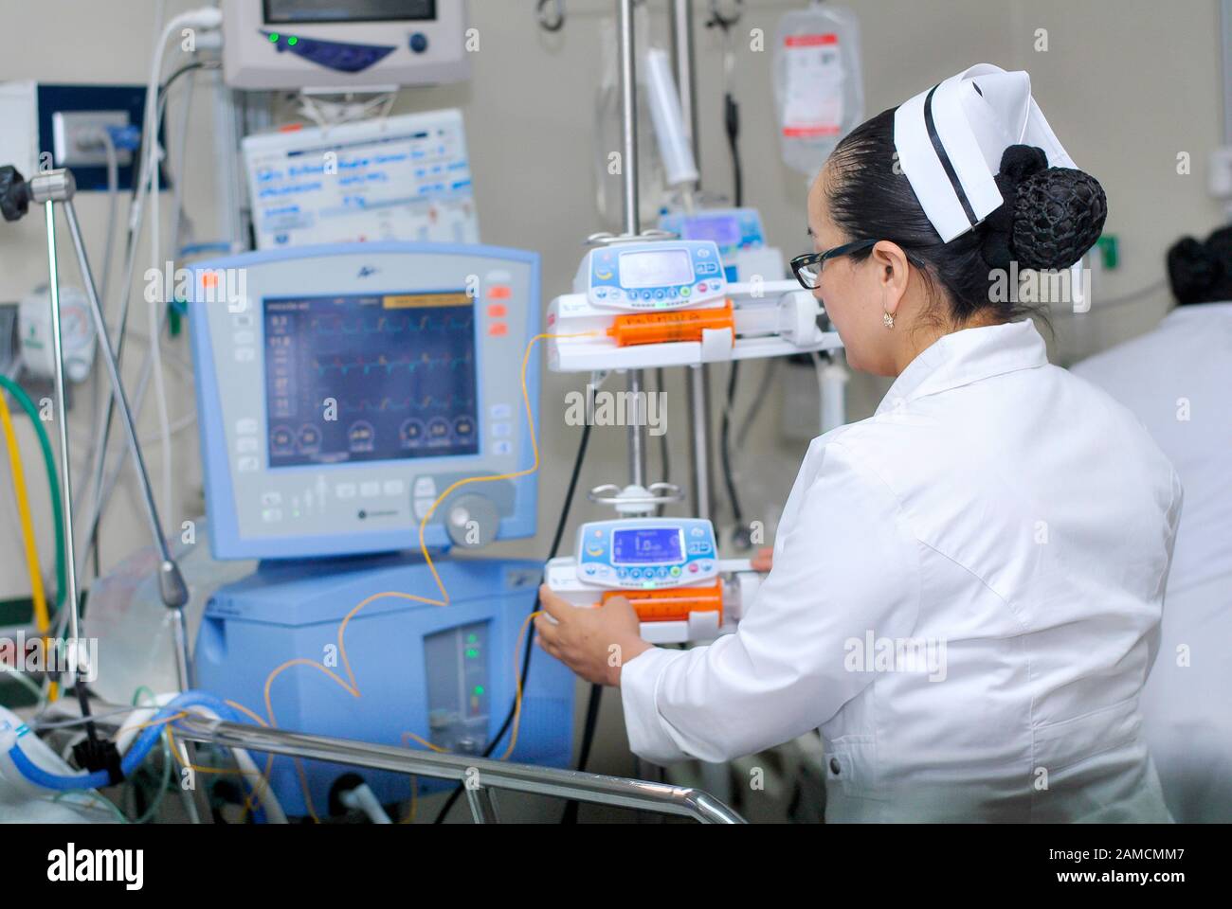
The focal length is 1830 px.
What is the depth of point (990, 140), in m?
1.638
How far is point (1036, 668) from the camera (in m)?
1.604
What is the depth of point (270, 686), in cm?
197.9
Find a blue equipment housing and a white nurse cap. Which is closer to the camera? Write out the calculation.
Blue equipment housing: at (361, 490), depth ≈ 204.7 cm
White nurse cap: at (969, 143), depth ≈ 160.7 cm
Compare the depths: 160.7 < 204.7
Answer: white nurse cap
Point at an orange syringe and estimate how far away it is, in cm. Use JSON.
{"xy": [670, 326], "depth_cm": 190.0}
